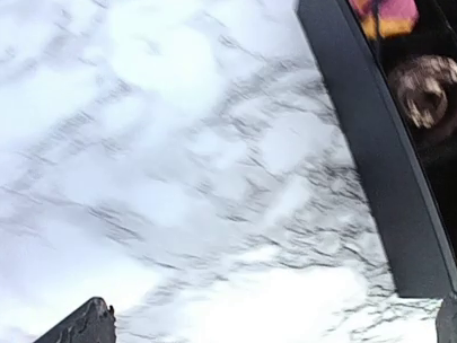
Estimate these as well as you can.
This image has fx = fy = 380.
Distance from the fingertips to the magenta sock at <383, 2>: 19.8 centimetres.
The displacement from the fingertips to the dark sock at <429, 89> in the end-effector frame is 8.5 centimetres to the right, 2.3 centimetres up and 12.4 centimetres forward.
